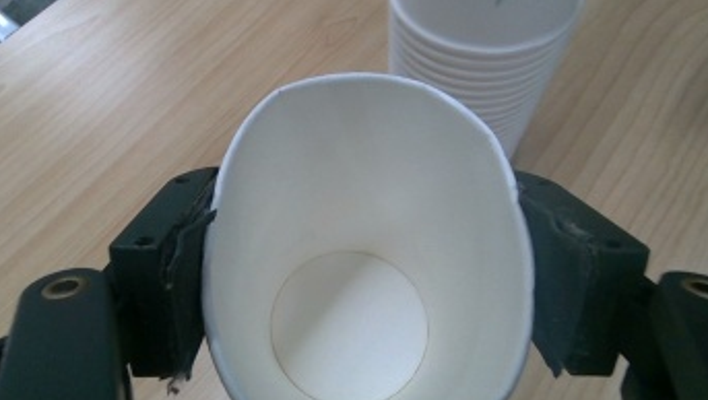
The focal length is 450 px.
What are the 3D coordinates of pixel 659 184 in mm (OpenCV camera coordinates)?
(159, -8, 241)

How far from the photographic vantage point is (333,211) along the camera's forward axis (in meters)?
0.15

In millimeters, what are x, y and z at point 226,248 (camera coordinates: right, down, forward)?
(-27, 10, 94)

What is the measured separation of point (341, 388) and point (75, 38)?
0.33 m

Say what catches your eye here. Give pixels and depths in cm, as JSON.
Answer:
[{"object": "table", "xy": [46, 135], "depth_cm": 28.4}, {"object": "single white paper cup", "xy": [368, 269], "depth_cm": 15.9}]

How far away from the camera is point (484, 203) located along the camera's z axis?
0.11m

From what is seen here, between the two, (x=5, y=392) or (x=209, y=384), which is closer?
(x=5, y=392)

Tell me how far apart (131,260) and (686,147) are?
0.28 metres

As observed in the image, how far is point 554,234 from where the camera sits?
8.6 cm

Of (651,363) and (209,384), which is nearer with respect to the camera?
(651,363)

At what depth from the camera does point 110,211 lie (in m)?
0.25

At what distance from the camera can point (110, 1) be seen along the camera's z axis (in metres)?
0.34

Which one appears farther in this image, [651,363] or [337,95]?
[337,95]

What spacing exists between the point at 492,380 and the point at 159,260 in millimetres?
66

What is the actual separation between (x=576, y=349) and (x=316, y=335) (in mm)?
82

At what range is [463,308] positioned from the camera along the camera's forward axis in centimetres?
11.9

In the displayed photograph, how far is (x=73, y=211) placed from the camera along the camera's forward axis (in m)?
0.26

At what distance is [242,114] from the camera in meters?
0.28
